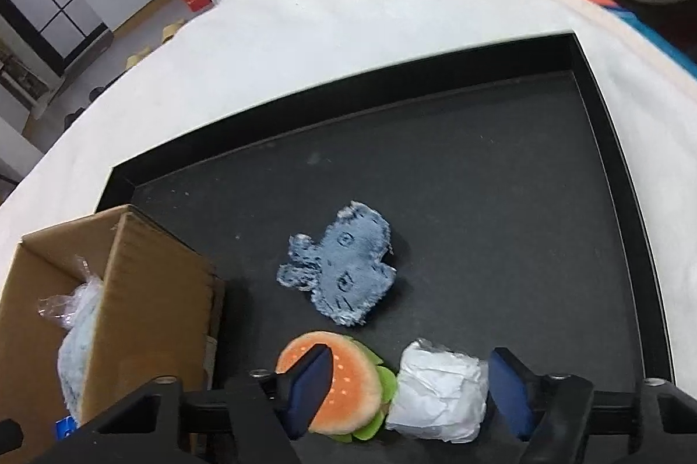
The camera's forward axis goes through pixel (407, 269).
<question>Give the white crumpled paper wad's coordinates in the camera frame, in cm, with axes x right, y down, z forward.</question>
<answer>(1.3, 6.2, 17.3)</answer>
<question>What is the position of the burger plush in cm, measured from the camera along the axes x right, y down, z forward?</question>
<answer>(-2.4, 6.1, 18.1)</answer>
